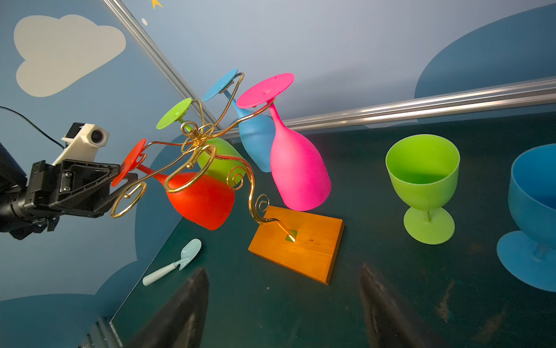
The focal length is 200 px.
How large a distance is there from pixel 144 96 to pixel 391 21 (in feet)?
2.650

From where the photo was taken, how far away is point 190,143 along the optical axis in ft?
1.004

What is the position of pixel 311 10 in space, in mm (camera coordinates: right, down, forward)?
(74, -337, 425)

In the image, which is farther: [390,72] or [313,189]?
[390,72]

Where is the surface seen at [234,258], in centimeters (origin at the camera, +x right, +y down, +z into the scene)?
(-11.3, 20.6, 55.1)

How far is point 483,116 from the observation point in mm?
431

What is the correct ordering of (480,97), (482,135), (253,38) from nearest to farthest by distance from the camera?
1. (480,97)
2. (482,135)
3. (253,38)

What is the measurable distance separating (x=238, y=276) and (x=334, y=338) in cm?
24.9

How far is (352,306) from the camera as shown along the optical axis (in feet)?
1.169

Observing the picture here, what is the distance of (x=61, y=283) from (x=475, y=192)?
1055mm

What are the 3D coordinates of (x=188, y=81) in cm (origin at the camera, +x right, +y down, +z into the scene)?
(-36.3, -35.0, 80.5)

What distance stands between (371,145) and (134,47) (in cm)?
86.3

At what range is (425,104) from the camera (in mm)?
438

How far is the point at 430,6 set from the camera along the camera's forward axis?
0.344 metres

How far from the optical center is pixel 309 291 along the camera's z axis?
0.406m

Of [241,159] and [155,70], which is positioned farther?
[155,70]

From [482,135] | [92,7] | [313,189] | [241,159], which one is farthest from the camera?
[92,7]

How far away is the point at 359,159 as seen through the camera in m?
0.536

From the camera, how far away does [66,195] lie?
298 mm

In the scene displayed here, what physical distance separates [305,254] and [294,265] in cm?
3.1

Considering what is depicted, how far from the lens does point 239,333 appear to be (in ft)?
1.409

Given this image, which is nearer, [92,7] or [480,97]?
[480,97]

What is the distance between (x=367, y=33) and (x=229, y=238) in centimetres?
59.5
